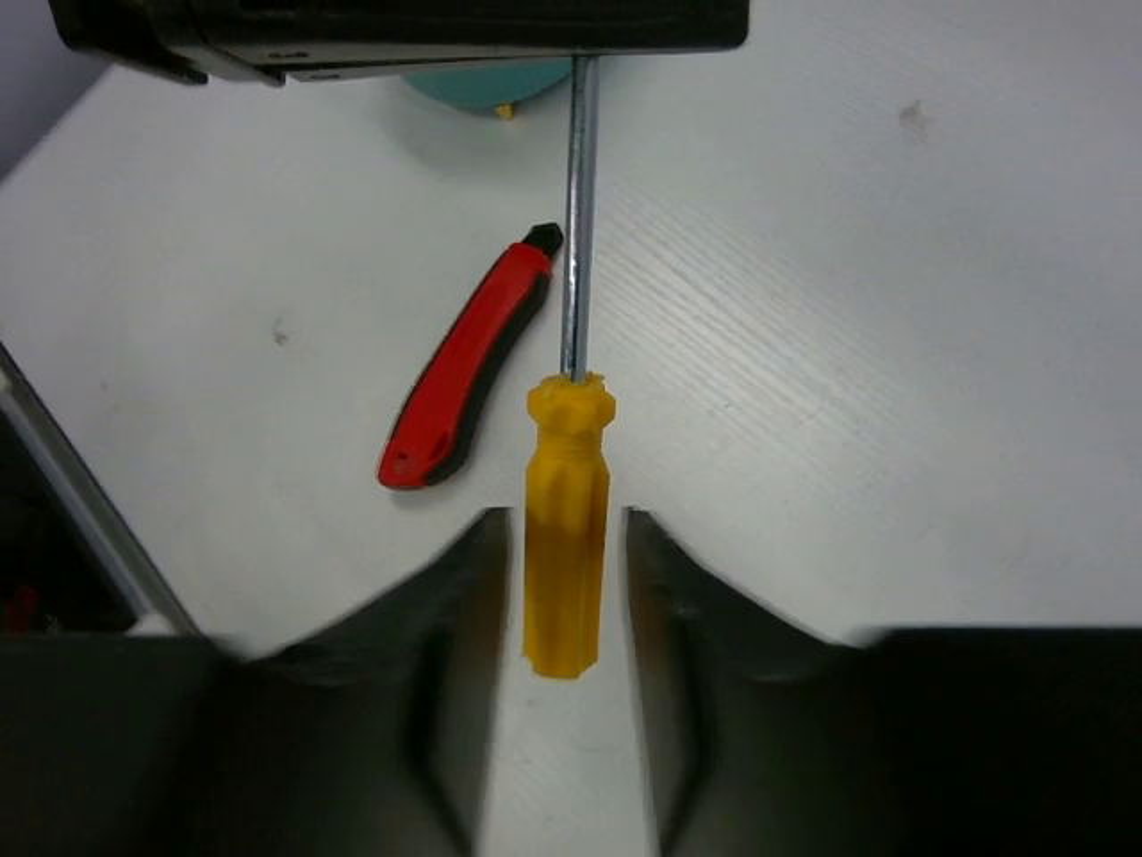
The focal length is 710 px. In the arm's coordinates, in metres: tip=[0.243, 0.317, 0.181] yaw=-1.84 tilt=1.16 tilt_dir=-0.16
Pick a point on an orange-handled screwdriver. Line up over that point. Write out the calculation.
Orange-handled screwdriver: at (564, 536)
Going straight down, the gripper lands at: (565, 524)
Error right in the picture ~ 0.003 m
Error up in the picture ~ -0.004 m
Picture right, in the arm's axes = (cos(yaw), sin(yaw)) = (cos(-1.84), sin(-1.84)) = (-0.266, -0.964)
Picture up, in the arm's axes = (-sin(yaw), cos(yaw)) = (0.964, -0.266)
Move = error right * picture right + error up * picture up = 0.003 * (-0.266, -0.964) + (-0.004) * (0.964, -0.266) = (-0.005, -0.002) m
Goal = tip + move = (0.243, 0.317) + (-0.005, -0.002) = (0.238, 0.315) m
Distance to move = sqrt((-0.005)**2 + (-0.002)**2) = 0.005 m
Lined up to begin with (within 0.02 m)? 0.005 < 0.02, so yes
